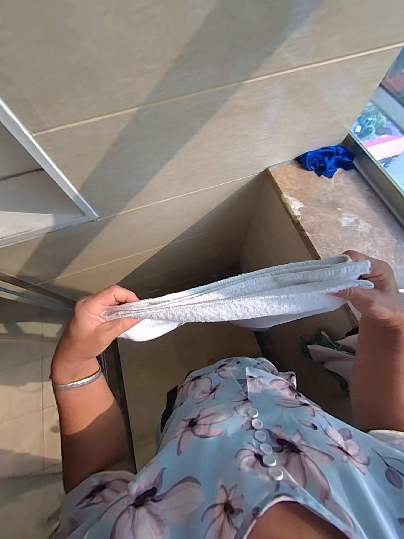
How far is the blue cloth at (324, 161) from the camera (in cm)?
77.4
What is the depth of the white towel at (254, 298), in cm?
29.4
